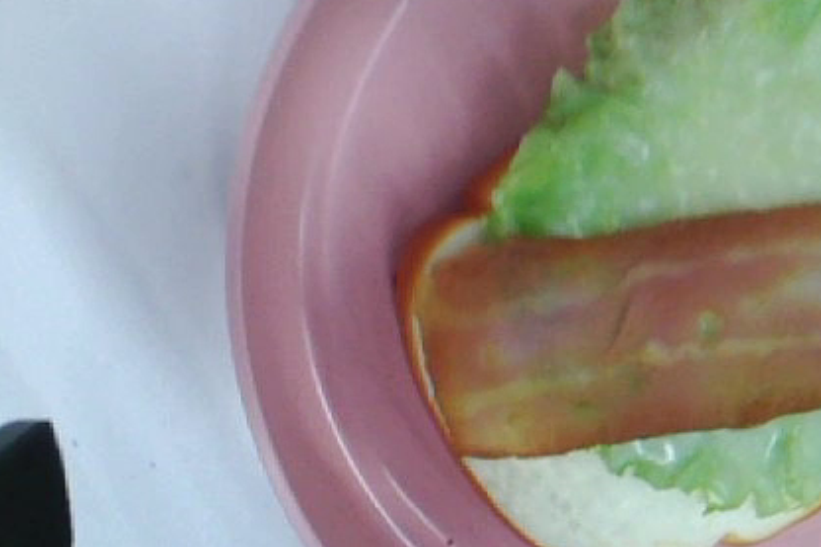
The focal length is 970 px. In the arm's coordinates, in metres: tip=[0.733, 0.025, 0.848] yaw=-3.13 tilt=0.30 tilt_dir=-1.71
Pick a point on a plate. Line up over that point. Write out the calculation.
Plate: at (423, 48)
Spot straight below the gripper: (424, 351)
Offset right in the image: about 0.000 m
Offset up in the image: about 0.066 m
Image right, in the arm's axes = (cos(yaw), sin(yaw)) = (cos(-3.13), sin(-3.13)) = (-1.000, -0.012)
Image up, in the arm's axes = (-sin(yaw), cos(yaw)) = (0.012, -1.000)
Move = offset right * image right + offset up * image up = 0.000 * (-1.000, -0.012) + 0.066 * (0.012, -1.000) = (0.001, -0.066) m
Target = tip + move = (0.733, 0.025) + (0.001, -0.066) = (0.734, -0.041) m
Distance to move = sqrt(0.001^2 + (-0.066)^2) = 0.066 m
Lined up already (within 0.02 m)? 0.066 >= 0.02, so no
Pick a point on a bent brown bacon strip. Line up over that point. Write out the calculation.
Bent brown bacon strip: at (725, 320)
Spot straight below the gripper: (424, 351)
Offset right in the image: about 0.060 m
Offset up in the image: about 0.009 m
Image right, in the arm's axes = (cos(yaw), sin(yaw)) = (cos(-3.13), sin(-3.13)) = (-1.000, -0.012)
Image up, in the arm's axes = (-sin(yaw), cos(yaw)) = (0.012, -1.000)
Move = offset right * image right + offset up * image up = 0.060 * (-1.000, -0.012) + 0.009 * (0.012, -1.000) = (-0.060, -0.010) m
Target = tip + move = (0.733, 0.025) + (-0.060, -0.010) = (0.673, 0.015) m
Distance to move = sqrt((-0.060)^2 + (-0.010)^2) = 0.061 m
Lined up already (within 0.02 m)? 0.061 >= 0.02, so no
